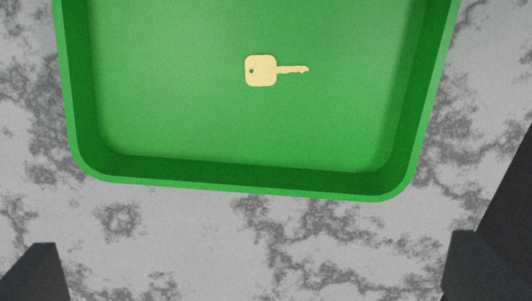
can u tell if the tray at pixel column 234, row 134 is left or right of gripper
Left
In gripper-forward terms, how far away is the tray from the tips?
25.5 cm
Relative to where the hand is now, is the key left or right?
Right
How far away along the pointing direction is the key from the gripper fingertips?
25.1 cm
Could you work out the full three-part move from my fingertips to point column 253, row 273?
Left by 0.2 cm, down by 22.9 cm, forward by 25.7 cm
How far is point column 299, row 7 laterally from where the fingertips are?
Right by 3.9 cm
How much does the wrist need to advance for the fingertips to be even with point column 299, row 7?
25.3 cm
